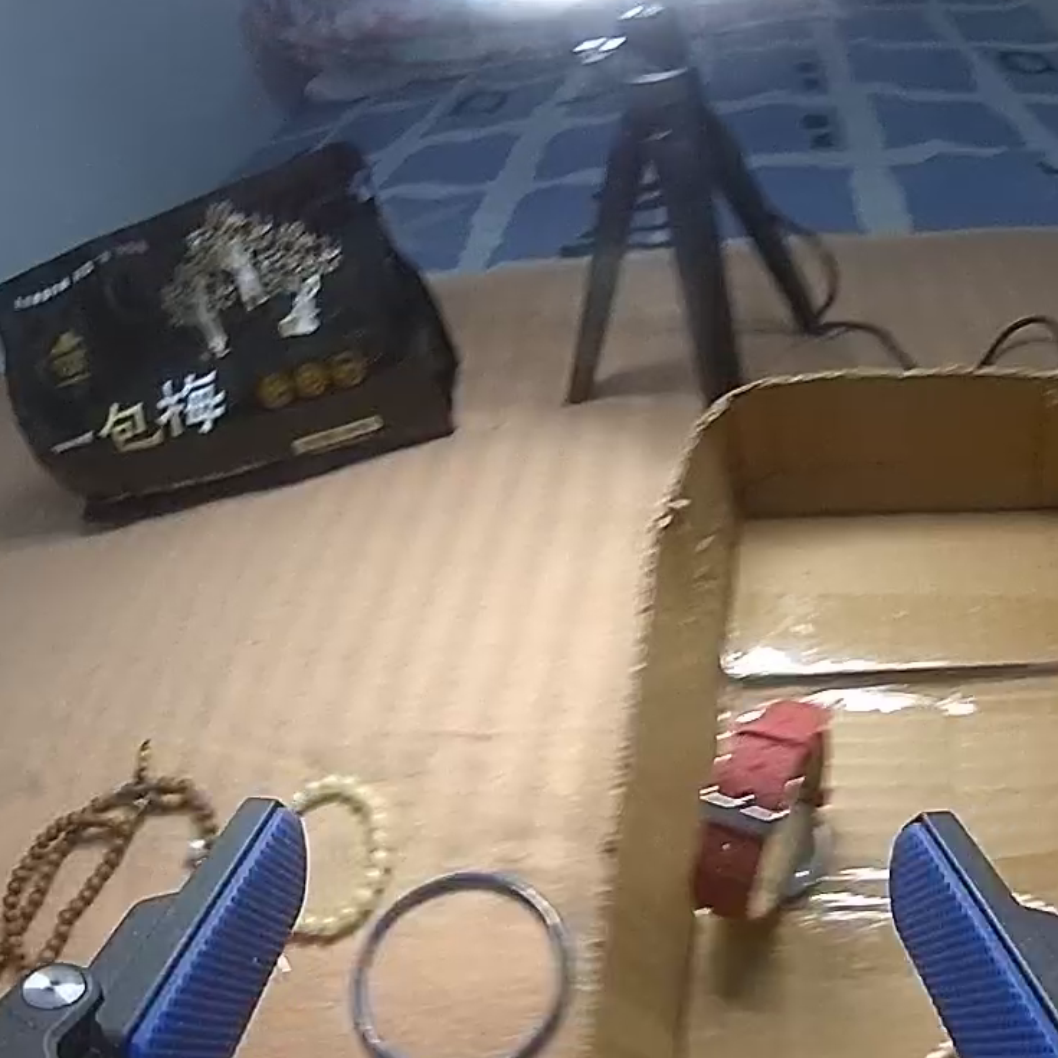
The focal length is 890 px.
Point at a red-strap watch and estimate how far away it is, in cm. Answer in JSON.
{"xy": [762, 801], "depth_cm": 20.7}
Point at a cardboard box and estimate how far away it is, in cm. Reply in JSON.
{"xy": [1009, 592], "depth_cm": 29.3}
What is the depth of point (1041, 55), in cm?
73.8
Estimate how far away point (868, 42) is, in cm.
81.5
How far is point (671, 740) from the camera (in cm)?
24.8
